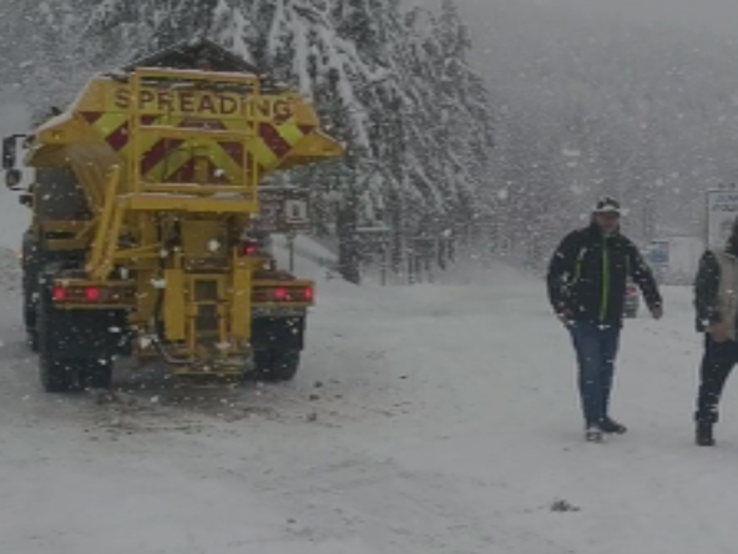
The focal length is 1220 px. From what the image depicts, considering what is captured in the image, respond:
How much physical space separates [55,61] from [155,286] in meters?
51.2

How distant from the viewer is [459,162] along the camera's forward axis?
52155mm

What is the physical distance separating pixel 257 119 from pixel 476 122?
47.9 m

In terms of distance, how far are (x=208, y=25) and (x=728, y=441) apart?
16022mm

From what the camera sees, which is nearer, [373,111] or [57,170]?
[57,170]

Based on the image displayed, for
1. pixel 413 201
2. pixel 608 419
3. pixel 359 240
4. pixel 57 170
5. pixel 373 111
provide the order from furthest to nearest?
pixel 413 201, pixel 359 240, pixel 373 111, pixel 57 170, pixel 608 419

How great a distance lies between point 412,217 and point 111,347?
143ft

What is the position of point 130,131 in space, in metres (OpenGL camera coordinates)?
(-1.90, 1.16, -9.84)

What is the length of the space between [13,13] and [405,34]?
44.7 metres

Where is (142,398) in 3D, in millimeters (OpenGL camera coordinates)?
(-1934, -1040, -10568)

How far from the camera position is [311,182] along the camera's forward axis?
27158 millimetres

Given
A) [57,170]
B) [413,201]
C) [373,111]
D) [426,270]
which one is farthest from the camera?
[426,270]

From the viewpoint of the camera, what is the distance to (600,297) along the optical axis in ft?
28.5

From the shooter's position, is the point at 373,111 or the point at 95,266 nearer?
the point at 95,266

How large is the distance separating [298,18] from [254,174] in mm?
13283

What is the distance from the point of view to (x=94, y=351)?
10.5m

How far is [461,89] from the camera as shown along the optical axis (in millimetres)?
54923

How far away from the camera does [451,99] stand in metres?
52.9

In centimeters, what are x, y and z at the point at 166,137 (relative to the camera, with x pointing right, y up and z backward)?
(-162, 112, -990)

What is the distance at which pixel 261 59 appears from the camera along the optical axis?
22.8 metres

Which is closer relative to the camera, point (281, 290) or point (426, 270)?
point (281, 290)

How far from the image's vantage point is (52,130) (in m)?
10.3

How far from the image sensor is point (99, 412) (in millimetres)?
9859
